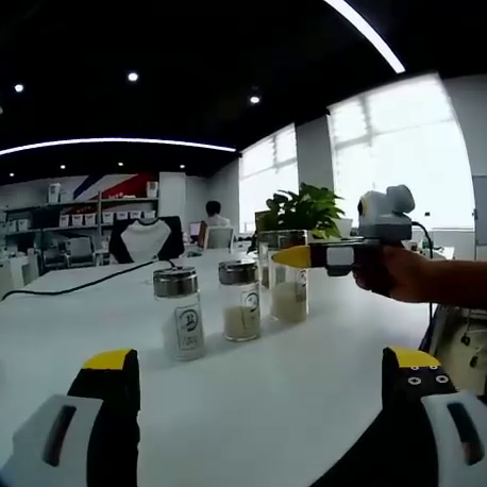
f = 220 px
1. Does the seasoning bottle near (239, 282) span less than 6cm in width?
Yes.
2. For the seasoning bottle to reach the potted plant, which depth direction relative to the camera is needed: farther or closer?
Farther.
